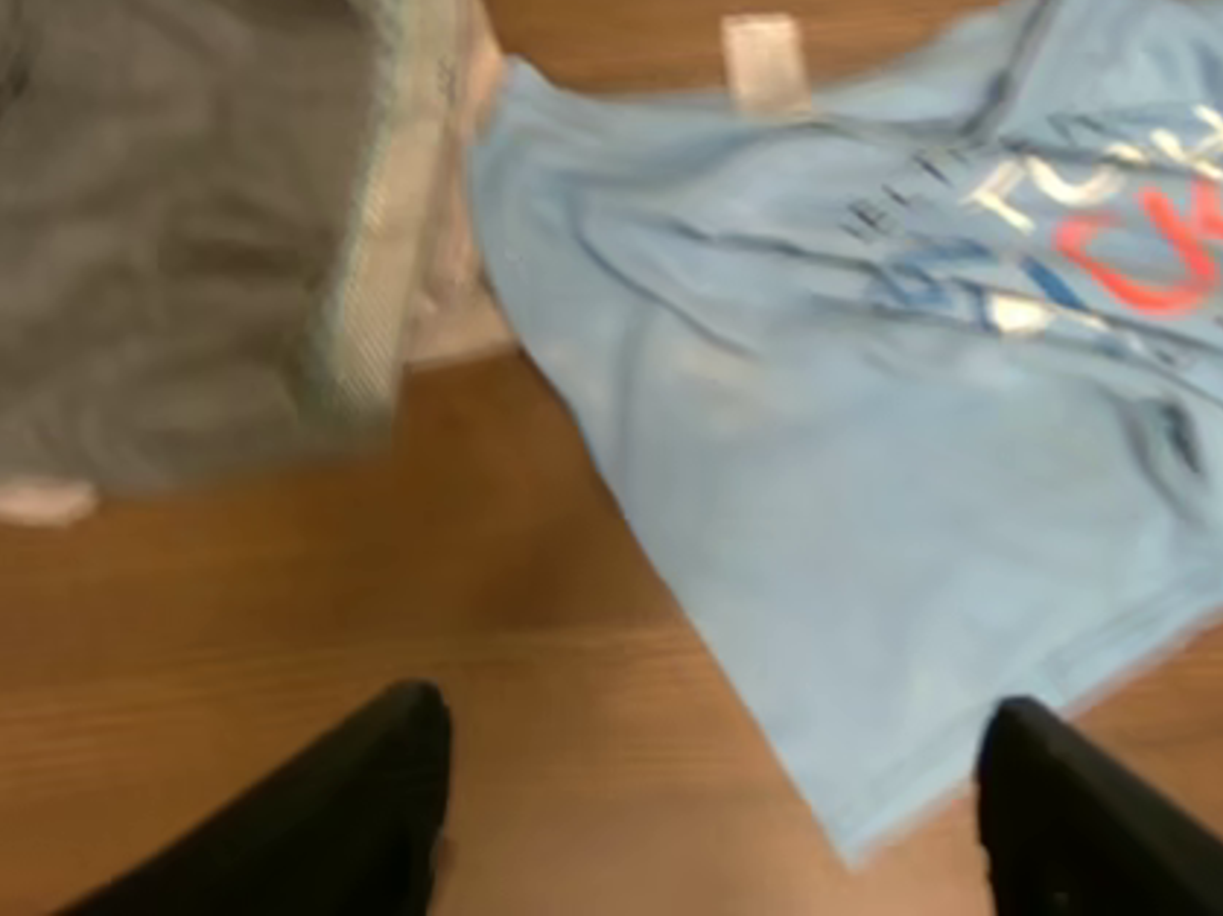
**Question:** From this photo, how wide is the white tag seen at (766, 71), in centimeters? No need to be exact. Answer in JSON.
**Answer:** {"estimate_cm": 3}

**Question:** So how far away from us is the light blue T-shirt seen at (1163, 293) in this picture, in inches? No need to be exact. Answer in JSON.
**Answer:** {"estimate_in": 15}

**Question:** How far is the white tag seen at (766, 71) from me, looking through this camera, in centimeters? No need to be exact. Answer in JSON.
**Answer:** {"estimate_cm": 36}

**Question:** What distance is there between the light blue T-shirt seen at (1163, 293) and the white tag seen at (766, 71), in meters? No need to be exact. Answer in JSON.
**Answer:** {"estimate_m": 0.18}

